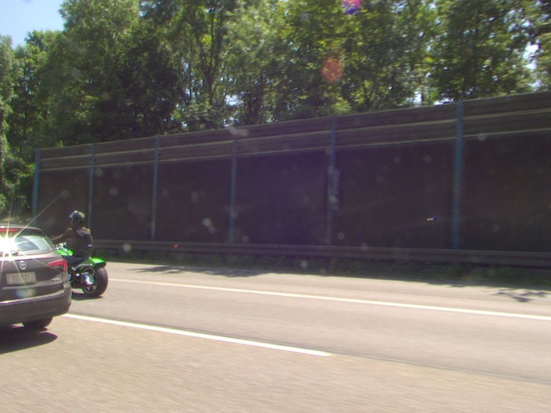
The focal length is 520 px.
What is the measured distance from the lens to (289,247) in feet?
52.4

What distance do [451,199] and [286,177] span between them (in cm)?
560

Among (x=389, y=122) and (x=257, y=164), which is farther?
(x=257, y=164)

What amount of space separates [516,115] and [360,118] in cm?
459

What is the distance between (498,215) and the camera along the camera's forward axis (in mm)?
13952

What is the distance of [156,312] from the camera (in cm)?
867

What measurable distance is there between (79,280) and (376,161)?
11.1 m

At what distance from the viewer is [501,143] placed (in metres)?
14.0

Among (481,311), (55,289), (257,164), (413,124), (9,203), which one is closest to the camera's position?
(55,289)

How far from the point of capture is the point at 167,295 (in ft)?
34.9

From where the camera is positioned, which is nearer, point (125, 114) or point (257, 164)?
point (257, 164)

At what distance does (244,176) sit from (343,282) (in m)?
7.06

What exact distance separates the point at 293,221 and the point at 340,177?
7.47 ft

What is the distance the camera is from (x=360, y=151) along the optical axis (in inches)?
643

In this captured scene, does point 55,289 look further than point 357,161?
No

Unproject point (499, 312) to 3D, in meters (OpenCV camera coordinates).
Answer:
(3.79, 1.72, 8.67)

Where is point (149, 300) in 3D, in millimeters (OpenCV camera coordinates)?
(-2362, 1711, 9862)

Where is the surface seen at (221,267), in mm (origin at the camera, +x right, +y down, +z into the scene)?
(-1701, 1898, 16672)

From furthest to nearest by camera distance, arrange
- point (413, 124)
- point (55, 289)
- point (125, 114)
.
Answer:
point (125, 114) > point (413, 124) > point (55, 289)

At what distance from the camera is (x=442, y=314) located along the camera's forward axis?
856cm

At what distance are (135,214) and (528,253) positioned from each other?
14931 millimetres

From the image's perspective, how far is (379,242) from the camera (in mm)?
15772

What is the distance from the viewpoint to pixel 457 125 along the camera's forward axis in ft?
48.5
